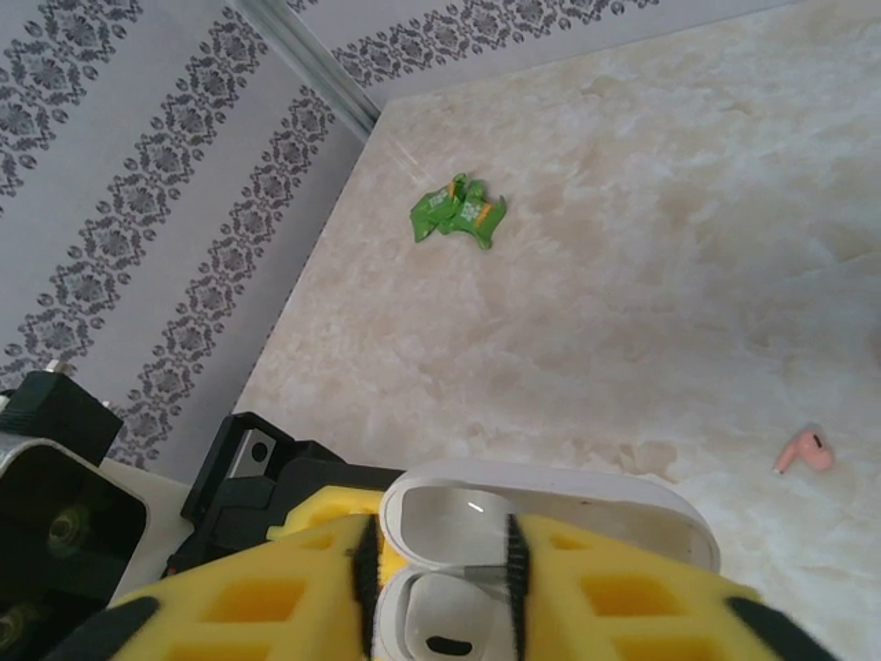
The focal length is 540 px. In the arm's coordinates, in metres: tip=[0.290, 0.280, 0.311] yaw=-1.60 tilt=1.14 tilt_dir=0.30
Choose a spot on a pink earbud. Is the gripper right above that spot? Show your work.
Pink earbud: pixel (805, 446)
Where the gripper would land: (472, 550)
Gap right in the picture: about 0.060 m
Gap up in the picture: about 0.097 m
Picture right, in the arm's axes = (cos(yaw), sin(yaw)) = (cos(-1.60), sin(-1.60)) = (-0.029, -1.000)
Picture up, in the arm's axes = (-sin(yaw), cos(yaw)) = (1.000, -0.029)
Move = gap right * picture right + gap up * picture up = 0.060 * (-0.029, -1.000) + 0.097 * (1.000, -0.029) = (0.095, -0.063) m
New position = tip + move = (0.290, 0.280) + (0.095, -0.063) = (0.385, 0.217) m
Length of the move = sqrt(0.095^2 + (-0.063)^2) = 0.114 m
Lined up (within 0.02 m)? 0.114 >= 0.02, so no
